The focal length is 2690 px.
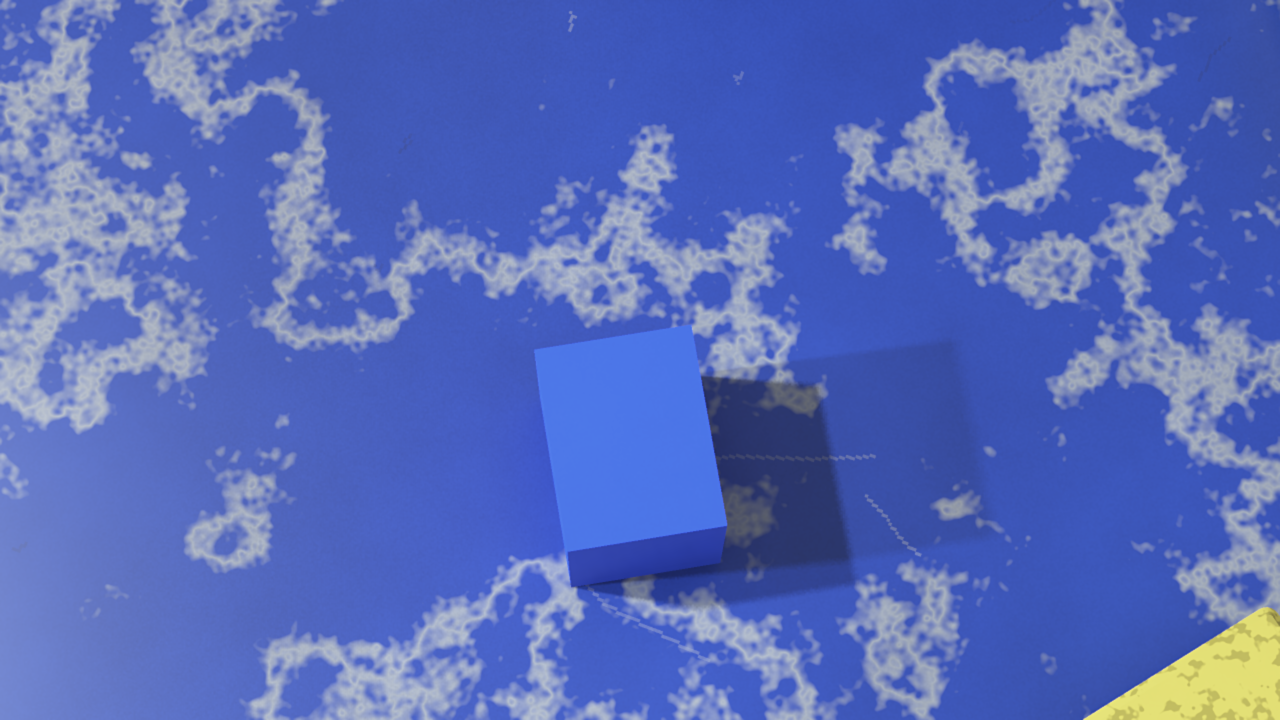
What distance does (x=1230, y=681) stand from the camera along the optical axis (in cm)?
58.3

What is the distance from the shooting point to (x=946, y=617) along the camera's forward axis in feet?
2.036

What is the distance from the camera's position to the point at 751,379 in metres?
0.635

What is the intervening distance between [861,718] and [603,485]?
0.086 m

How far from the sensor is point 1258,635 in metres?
0.586

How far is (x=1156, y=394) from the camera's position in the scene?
63.5 centimetres

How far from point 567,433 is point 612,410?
0.011 metres

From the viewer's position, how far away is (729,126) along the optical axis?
2.136 ft

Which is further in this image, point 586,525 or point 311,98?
point 311,98

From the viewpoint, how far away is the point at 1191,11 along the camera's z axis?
660 mm

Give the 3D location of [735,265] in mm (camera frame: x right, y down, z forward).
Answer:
(23, -23, 642)

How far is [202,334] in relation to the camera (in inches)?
25.07

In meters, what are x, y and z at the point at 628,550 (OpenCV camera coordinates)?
(-0.003, 0.042, 0.590)

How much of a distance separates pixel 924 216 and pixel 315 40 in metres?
0.154

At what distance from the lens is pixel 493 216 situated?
0.645m

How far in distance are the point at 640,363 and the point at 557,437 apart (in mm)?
25

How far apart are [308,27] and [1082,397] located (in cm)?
20.8

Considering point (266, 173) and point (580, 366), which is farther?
point (266, 173)

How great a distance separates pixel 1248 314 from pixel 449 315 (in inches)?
7.49

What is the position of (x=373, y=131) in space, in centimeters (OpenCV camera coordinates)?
(-6.5, -5.5, 65.0)

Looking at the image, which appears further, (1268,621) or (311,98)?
(311,98)
